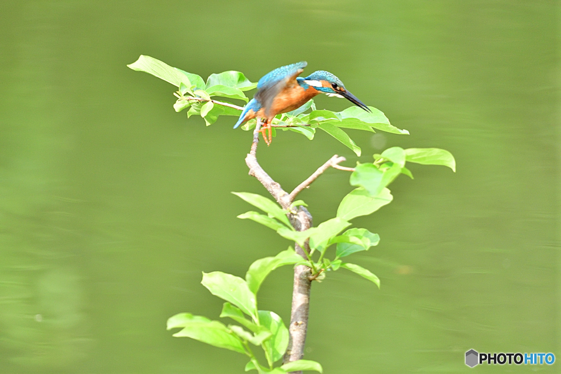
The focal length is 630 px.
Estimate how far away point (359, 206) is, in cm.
62.1
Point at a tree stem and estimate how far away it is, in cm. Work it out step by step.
Pixel: (301, 226)
Edge pixels: (258, 118), (301, 372)
Apparent size = sqrt((301 - 258)^2 + (372 - 118)^2) = 258 px
Physical size ≈ 27.0 cm
Distance from the camera = focal length * physical size / apparent size = 630 * 27.0 / 258 = 65.9 cm
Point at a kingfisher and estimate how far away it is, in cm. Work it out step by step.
Pixel: (291, 94)
Edge pixels: (234, 125), (341, 80)
Apparent size = sqrt((341 - 234)^2 + (125 - 80)^2) = 116 px
Physical size ≈ 12.9 cm
Distance from the camera = focal length * physical size / apparent size = 630 * 12.9 / 116 = 70.1 cm
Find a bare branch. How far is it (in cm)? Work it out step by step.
Pixel: (263, 174)
Edge pixels: (253, 131), (284, 208)
Apparent size = sqrt((284 - 253)^2 + (208 - 131)^2) = 83 px
Physical size ≈ 9.2 cm
Distance from the camera = focal length * physical size / apparent size = 630 * 9.2 / 83 = 69.8 cm
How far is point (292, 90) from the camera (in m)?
0.70
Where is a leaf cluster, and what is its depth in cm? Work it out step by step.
Pixel: (244, 317)
Edge pixels: (203, 280), (321, 371)
Apparent size = sqrt((321 - 203)^2 + (371 - 280)^2) = 149 px
Physical size ≈ 14.1 cm
Distance from the camera = focal length * physical size / apparent size = 630 * 14.1 / 149 = 59.6 cm
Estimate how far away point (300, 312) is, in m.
0.66
